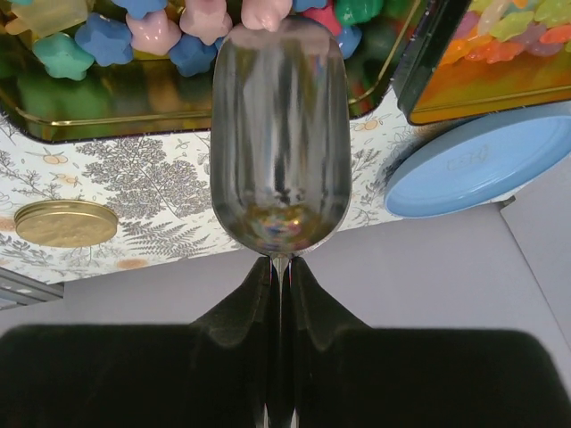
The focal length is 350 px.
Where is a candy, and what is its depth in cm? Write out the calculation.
Location: (103, 40)
Opposite edges: (94, 55), (124, 23)
Size in pixels = √((124 − 94)² + (55 − 23)²) = 44 px
True size ≈ 2.0 cm
Depth = focal length × true size / size in pixels = 350 × 2.0 / 44 = 15.9 cm
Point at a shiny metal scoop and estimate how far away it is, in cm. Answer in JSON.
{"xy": [281, 134], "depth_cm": 13.2}
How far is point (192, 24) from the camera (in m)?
0.155
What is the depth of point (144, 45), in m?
0.161
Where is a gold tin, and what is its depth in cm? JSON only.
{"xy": [134, 94], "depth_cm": 17.5}
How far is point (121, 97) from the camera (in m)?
0.172
